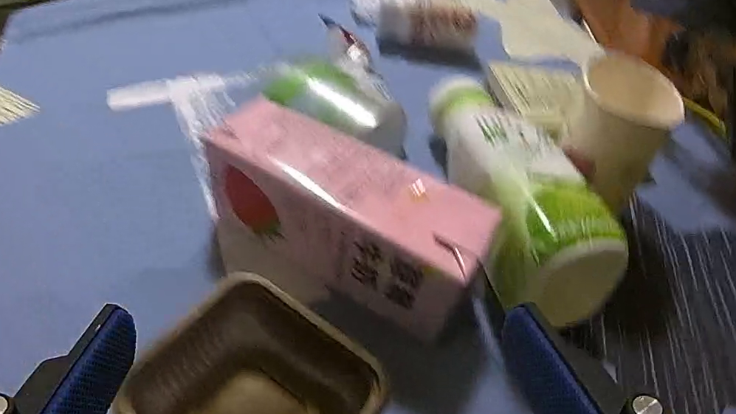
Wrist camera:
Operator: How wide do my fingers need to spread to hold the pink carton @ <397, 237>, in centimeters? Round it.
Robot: about 6 centimeters
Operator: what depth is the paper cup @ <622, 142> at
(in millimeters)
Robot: about 181 millimeters
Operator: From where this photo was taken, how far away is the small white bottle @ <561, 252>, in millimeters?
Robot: about 148 millimeters
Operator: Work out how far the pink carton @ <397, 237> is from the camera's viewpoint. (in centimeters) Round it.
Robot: about 15 centimeters
